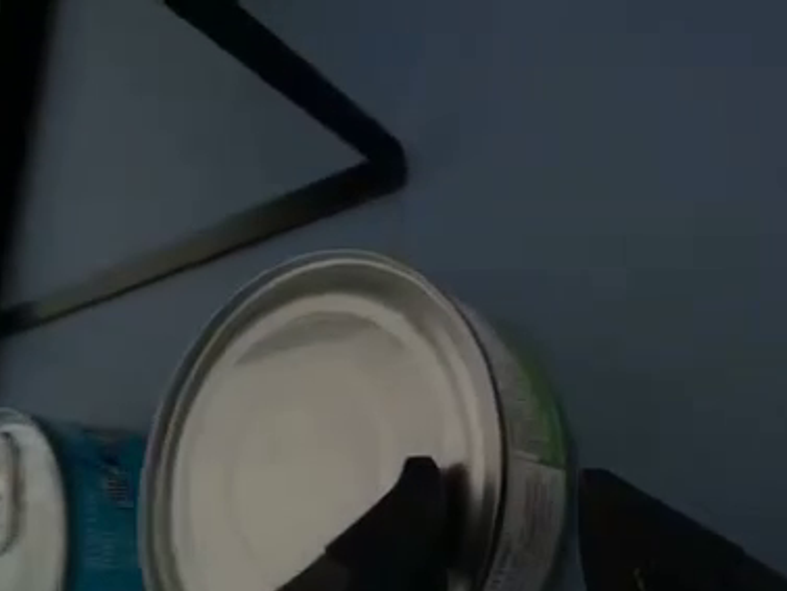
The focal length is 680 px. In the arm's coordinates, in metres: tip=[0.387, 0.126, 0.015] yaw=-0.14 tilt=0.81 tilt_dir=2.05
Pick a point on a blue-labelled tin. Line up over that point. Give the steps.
Blue-labelled tin: at (21, 554)
Spot straight below the gripper: (526, 500)
Offset right in the image ≈ -0.123 m
Offset up in the image ≈ -0.007 m
Image right, in the arm's axes = (cos(yaw), sin(yaw)) = (cos(-0.14), sin(-0.14)) = (0.990, -0.140)
Image up, in the arm's axes = (-sin(yaw), cos(yaw)) = (0.140, 0.990)
Move = offset right × image right + offset up × image up = -0.123 × (0.990, -0.140) + (-0.007) × (0.140, 0.990) = (-0.123, 0.010) m
Goal = tip + move = (0.387, 0.126) + (-0.123, 0.010) = (0.264, 0.136) m
Distance to move = √((-0.123)² + 0.010²) = 0.123 m
Lined up before the move (within 0.02 m)? 0.123 ≥ 0.02, so no
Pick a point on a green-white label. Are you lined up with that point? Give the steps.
Green-white label: at (533, 477)
Spot straight below the gripper: (526, 500)
Offset right in the image ≈ 0.005 m
Offset up in the image ≈ 0.002 m
Image right, in the arm's axes = (cos(yaw), sin(yaw)) = (cos(-0.14), sin(-0.14)) = (0.990, -0.140)
Image up, in the arm's axes = (-sin(yaw), cos(yaw)) = (0.140, 0.990)
Move = offset right × image right + offset up × image up = 0.005 × (0.990, -0.140) + 0.002 × (0.140, 0.990) = (0.005, 0.001) m
Goal = tip + move = (0.387, 0.126) + (0.005, 0.001) = (0.392, 0.127) m
Distance to move = √(0.005² + 0.001²) = 0.005 m
Lined up (within 0.02 m)? 0.005 < 0.02, so yes
